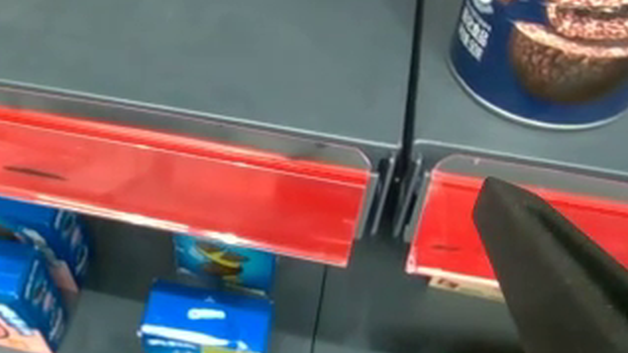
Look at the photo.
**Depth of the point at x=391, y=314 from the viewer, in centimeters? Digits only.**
66.9

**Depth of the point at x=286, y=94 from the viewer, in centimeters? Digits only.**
25.0

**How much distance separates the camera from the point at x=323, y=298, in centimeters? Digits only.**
67.2

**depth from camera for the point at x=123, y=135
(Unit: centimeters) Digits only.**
23.6

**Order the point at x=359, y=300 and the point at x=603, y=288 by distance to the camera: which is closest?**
point at x=603, y=288

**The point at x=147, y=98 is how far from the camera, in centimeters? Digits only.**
24.3

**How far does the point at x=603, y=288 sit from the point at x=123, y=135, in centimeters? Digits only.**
17.6

